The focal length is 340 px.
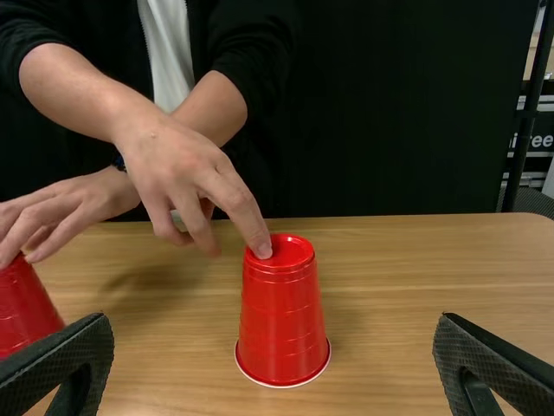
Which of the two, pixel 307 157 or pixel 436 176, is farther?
pixel 436 176

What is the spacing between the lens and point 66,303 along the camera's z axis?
16.71 inches

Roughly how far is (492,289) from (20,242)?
1.701 feet

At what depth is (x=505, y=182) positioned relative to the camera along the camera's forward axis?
46.10 inches

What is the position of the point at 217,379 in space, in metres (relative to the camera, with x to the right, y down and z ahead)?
(-0.050, 0.158, 0.310)

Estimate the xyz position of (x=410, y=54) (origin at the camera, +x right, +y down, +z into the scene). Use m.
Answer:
(0.348, -0.388, 0.832)

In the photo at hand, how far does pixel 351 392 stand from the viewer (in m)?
0.292

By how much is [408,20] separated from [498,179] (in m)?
0.549

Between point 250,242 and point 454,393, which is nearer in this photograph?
point 454,393

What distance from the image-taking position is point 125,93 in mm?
325

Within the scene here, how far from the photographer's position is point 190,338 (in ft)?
1.180

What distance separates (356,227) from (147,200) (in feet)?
1.301

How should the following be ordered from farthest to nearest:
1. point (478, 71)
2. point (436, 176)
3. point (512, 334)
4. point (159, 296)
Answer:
point (436, 176) → point (478, 71) → point (159, 296) → point (512, 334)

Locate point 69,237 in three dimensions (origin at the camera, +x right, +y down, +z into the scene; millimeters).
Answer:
(-198, 28, 327)

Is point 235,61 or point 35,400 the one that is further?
point 235,61

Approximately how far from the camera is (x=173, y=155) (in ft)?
0.948

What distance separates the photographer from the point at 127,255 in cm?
53.4

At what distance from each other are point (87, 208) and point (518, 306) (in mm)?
487

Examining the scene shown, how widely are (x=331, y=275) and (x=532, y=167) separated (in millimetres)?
2308

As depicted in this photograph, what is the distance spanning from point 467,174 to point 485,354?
1061 millimetres

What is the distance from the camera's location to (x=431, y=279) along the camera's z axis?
440mm

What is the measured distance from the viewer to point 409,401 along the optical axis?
0.921 feet

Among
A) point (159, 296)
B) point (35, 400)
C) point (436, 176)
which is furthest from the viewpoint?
point (436, 176)
